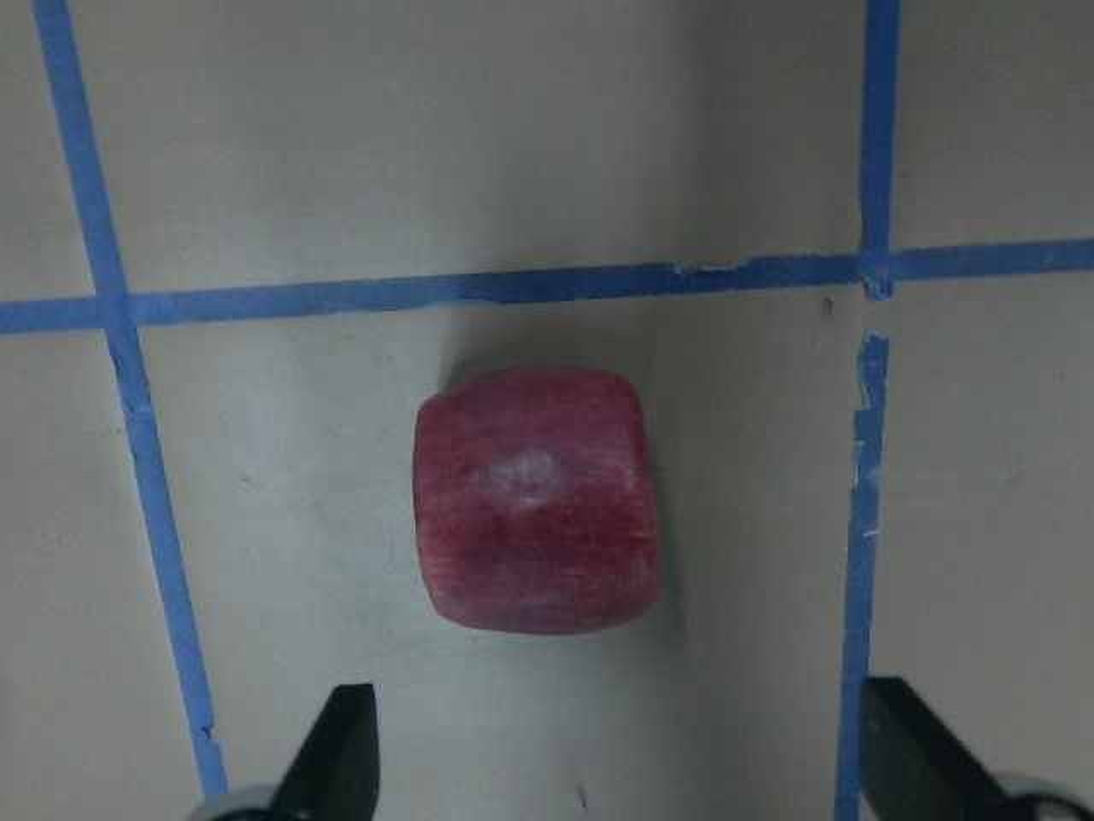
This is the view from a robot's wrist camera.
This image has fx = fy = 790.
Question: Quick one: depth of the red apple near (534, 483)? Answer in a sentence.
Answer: The red apple near (534, 483) is at a depth of 19.8 centimetres.

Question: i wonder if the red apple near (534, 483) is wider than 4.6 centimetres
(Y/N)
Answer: Y

